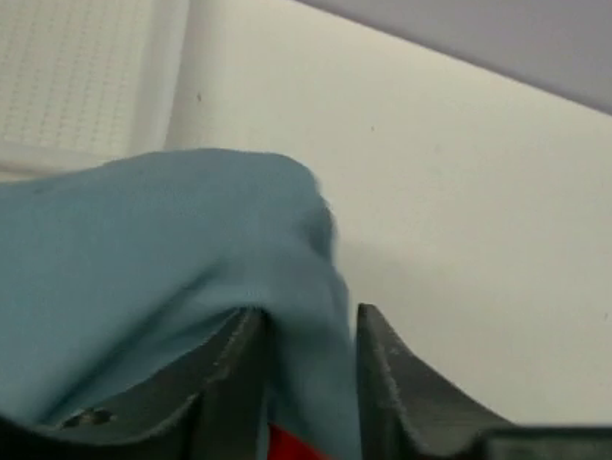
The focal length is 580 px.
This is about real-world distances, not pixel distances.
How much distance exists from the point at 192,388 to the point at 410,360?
0.04 m

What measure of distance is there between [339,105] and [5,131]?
348mm

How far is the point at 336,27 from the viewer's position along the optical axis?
0.71 metres

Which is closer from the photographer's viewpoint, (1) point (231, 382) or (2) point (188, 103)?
(1) point (231, 382)

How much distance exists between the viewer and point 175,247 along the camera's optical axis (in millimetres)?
146

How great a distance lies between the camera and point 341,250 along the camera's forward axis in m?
0.60

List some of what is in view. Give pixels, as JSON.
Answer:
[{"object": "blue-grey t-shirt", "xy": [118, 256]}]

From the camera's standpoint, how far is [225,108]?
63.5 cm

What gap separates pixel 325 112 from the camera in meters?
0.66

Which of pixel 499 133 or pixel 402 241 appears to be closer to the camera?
pixel 402 241

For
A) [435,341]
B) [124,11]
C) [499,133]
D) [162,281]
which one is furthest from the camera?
[499,133]

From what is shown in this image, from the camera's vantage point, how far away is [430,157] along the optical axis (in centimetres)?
67.5

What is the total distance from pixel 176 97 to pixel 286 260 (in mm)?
519

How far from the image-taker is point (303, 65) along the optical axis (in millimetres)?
681

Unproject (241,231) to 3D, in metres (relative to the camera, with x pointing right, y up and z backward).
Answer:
(-0.016, 0.000, -0.147)

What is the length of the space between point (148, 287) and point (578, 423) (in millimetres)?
594

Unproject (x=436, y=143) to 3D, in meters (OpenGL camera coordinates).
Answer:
(0.157, 0.104, -0.686)

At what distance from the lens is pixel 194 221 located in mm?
150
